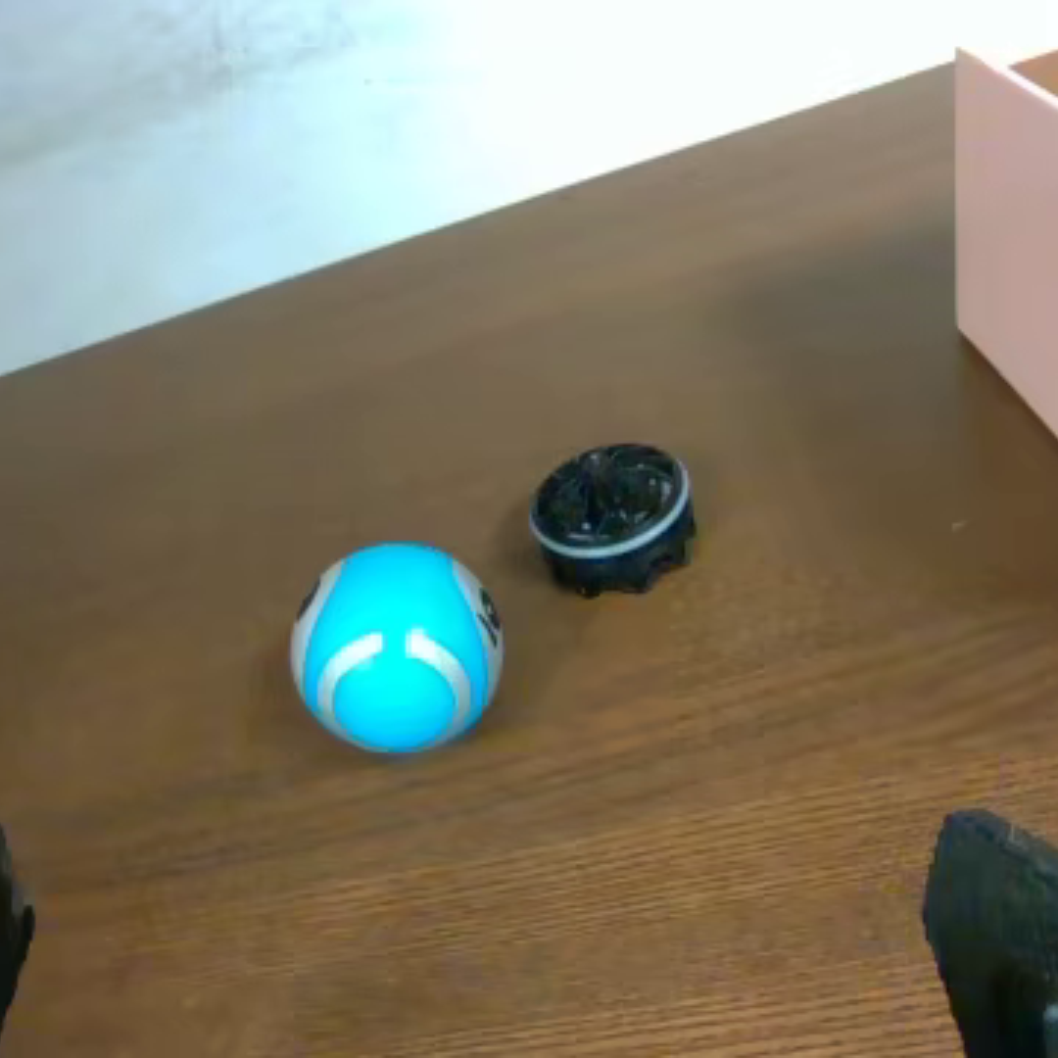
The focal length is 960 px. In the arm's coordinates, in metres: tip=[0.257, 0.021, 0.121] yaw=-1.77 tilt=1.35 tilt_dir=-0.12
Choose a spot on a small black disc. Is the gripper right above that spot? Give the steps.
Small black disc: pixel (612, 515)
Going straight down, the gripper lands: below the picture
Gap right in the picture ≈ 0.007 m
Gap up in the picture ≈ 0.185 m
Picture right, in the arm's axes = (cos(yaw), sin(yaw)) = (cos(-1.77), sin(-1.77)) = (-0.198, -0.980)
Picture up, in the arm's axes = (-sin(yaw), cos(yaw)) = (0.980, -0.198)
Move = gap right × picture right + gap up × picture up = 0.007 × (-0.198, -0.980) + 0.185 × (0.980, -0.198) = (0.180, -0.043) m
Target = tip + move = (0.257, 0.021) + (0.180, -0.043) = (0.437, -0.022) m
Distance to move = √(0.180² + (-0.043)²) = 0.185 m
Lined up (within 0.02 m)? 0.185 ≥ 0.02, so no
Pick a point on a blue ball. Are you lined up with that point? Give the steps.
Blue ball: pixel (398, 648)
Going straight down, the gripper lands: below the picture
Gap right in the picture ≈ -0.051 m
Gap up in the picture ≈ 0.121 m
Picture right, in the arm's axes = (cos(yaw), sin(yaw)) = (cos(-1.77), sin(-1.77)) = (-0.198, -0.980)
Picture up, in the arm's axes = (-sin(yaw), cos(yaw)) = (0.980, -0.198)
Move = gap right × picture right + gap up × picture up = -0.051 × (-0.198, -0.980) + 0.121 × (0.980, -0.198) = (0.129, 0.026) m
Target = tip + move = (0.257, 0.021) + (0.129, 0.026) = (0.386, 0.047) m
Distance to move = √(0.129² + 0.026²) = 0.132 m
Lined up (within 0.02 m)? 0.132 ≥ 0.02, so no
